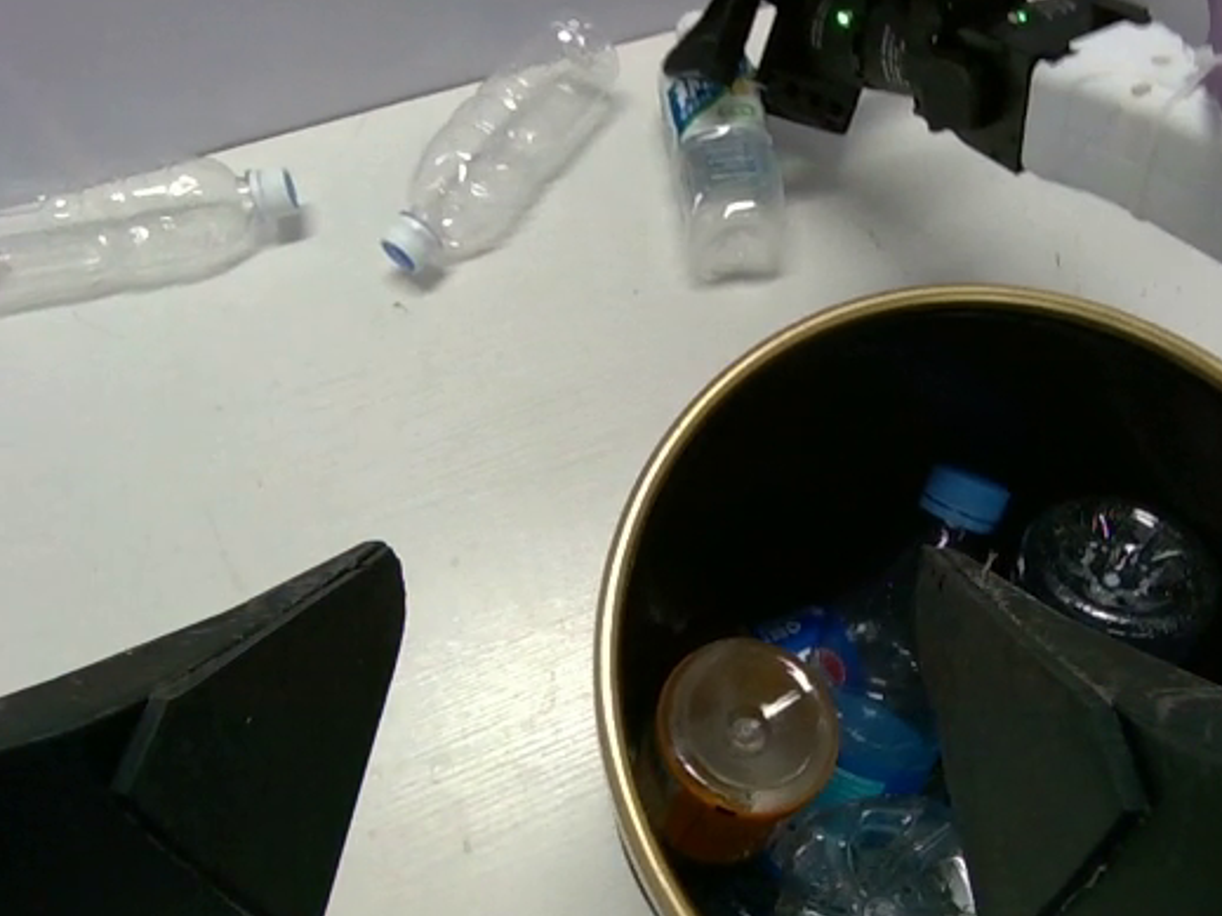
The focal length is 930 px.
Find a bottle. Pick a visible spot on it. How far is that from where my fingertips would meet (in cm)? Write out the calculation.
Where the fingertips would meet: at (655, 567), depth ≈ 14.9 cm
Bottle: at (509, 137), depth ≈ 65.1 cm
Forward = object depth - fingertip depth = 65.1 - 14.9 = 50.2 cm
Right of the fingertips ≈ -12.1 cm
Down from the fingertips ≈ -24.7 cm
Total distance = √(forward² + right² + down²) = √(50.2² + (-12.1)² + (-24.7)²) = 57.2 cm
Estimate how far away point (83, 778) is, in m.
0.07
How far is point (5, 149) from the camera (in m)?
0.58
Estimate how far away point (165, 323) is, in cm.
58.1
